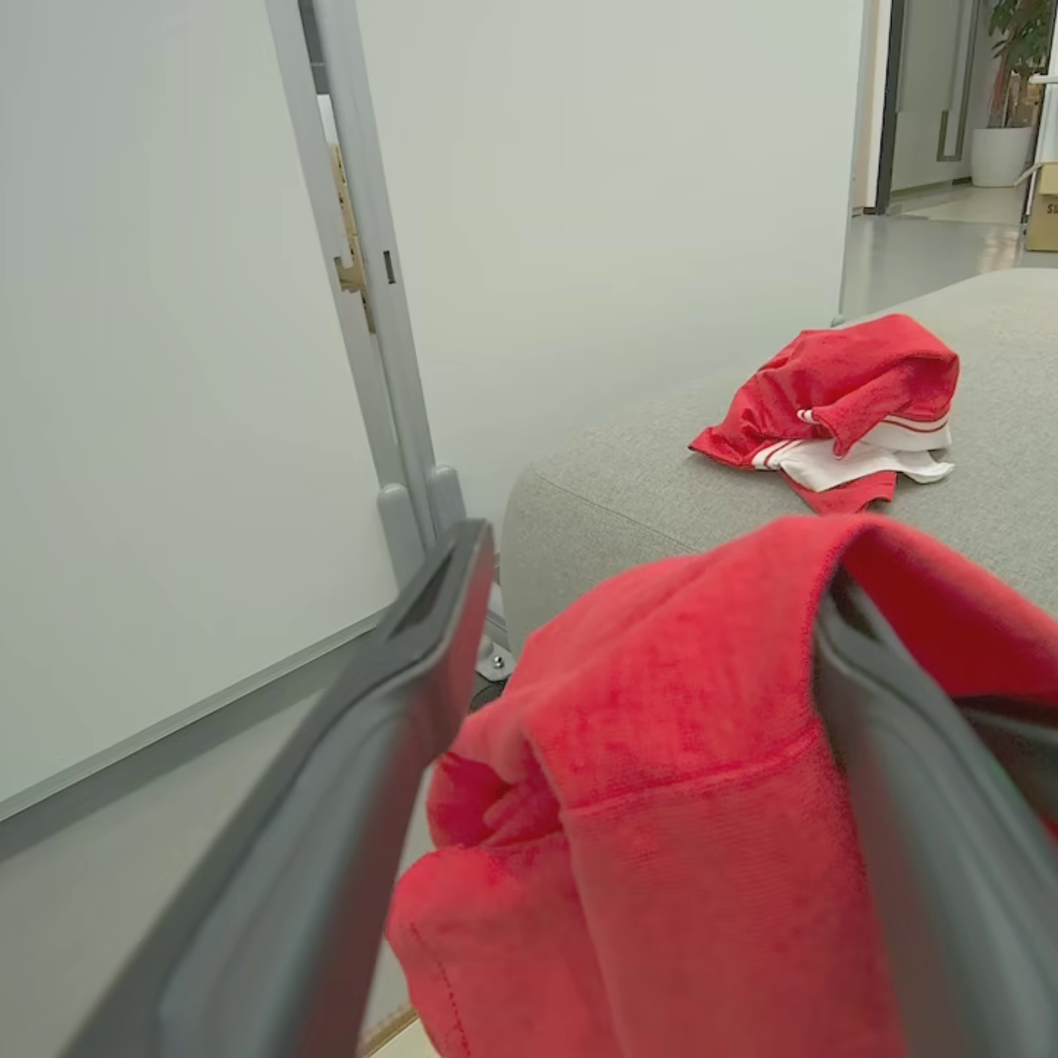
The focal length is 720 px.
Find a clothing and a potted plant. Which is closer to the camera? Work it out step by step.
Clothing: pixel (836, 420), depth ~ 48.0 cm
Potted plant: pixel (1026, 46), depth ~ 428.3 cm
Depths: 48.0 < 428.3
Closer to the camera: clothing
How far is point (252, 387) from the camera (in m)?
0.720
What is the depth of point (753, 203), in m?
1.167
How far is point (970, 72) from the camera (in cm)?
455.8
